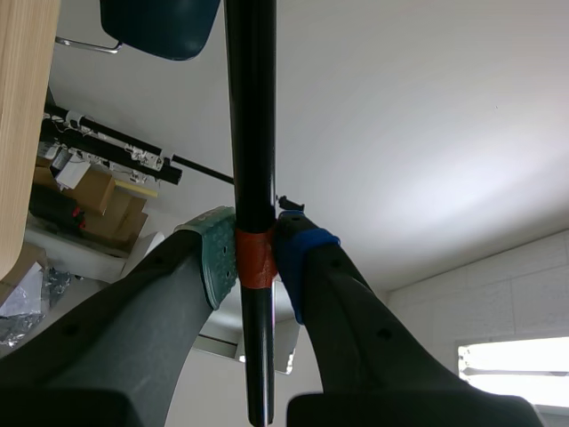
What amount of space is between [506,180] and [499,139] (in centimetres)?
26.4

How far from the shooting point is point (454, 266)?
2271 millimetres

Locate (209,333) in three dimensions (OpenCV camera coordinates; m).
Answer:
(-0.594, 0.898, 2.555)

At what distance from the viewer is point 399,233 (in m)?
2.097

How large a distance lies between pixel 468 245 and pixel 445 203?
0.459 meters

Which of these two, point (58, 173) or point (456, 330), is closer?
point (58, 173)

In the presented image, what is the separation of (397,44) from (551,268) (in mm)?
1346

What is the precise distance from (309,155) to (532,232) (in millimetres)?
1204

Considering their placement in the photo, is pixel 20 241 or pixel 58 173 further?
pixel 58 173

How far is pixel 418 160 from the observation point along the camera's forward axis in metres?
1.523

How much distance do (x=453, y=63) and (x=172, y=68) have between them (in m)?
1.016

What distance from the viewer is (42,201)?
6.077 feet

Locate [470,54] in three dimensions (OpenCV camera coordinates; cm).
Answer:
(55.8, -48.4, 106.2)

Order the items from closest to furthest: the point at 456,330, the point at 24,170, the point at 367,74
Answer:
1. the point at 24,170
2. the point at 367,74
3. the point at 456,330

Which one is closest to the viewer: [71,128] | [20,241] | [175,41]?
[20,241]

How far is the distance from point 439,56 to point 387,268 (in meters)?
1.755

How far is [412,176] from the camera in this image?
1621 mm

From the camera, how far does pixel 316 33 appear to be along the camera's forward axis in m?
1.120

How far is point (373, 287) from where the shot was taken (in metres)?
2.976

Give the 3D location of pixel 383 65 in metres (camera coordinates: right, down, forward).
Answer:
(0.315, -0.492, 1.166)

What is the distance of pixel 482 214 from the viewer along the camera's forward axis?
173.5cm

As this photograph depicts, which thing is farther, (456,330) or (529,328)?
(456,330)

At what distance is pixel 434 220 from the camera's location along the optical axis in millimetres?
1882
